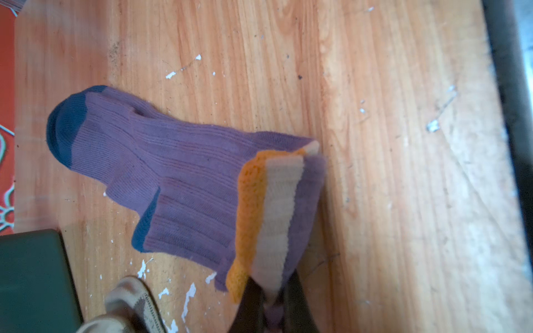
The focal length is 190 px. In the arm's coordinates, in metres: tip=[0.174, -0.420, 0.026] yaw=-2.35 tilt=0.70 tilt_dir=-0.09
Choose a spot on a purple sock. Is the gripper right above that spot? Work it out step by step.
Purple sock: pixel (178, 178)
Going straight down, the gripper lands at: (279, 258)
Gap right in the image ≈ -0.073 m
Gap up in the image ≈ 0.041 m
Image right, in the arm's axes = (cos(yaw), sin(yaw)) = (cos(-2.35), sin(-2.35)) = (-0.703, -0.711)
Image up, in the arm's axes = (-sin(yaw), cos(yaw)) = (0.711, -0.703)
Move = gap right × image right + gap up × image up = -0.073 × (-0.703, -0.711) + 0.041 × (0.711, -0.703) = (0.080, 0.023) m
New position = tip + move = (0.174, -0.420) + (0.080, 0.023) = (0.254, -0.397) m
Distance to move = √(0.080² + 0.023²) = 0.083 m
Lined up (within 0.02 m)? 0.083 ≥ 0.02, so no
